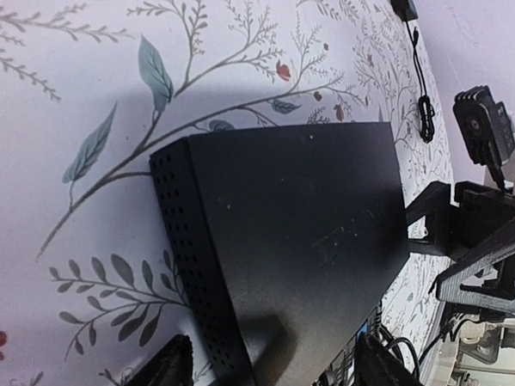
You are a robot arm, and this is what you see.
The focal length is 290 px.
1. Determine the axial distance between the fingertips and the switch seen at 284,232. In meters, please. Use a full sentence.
The forward offset of the switch seen at 284,232 from the gripper's fingertips along the gripper's axis is 0.020 m.
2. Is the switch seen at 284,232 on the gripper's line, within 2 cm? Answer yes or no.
no
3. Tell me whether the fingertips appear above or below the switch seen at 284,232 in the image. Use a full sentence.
In the image, the fingertips are below the switch seen at 284,232.
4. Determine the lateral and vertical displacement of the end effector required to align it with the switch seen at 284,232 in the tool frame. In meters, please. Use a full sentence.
In the end effector's frame, pointing the fingers straight at the switch seen at 284,232 calls for a shift of 0.003 m to the right and 0.037 m up.
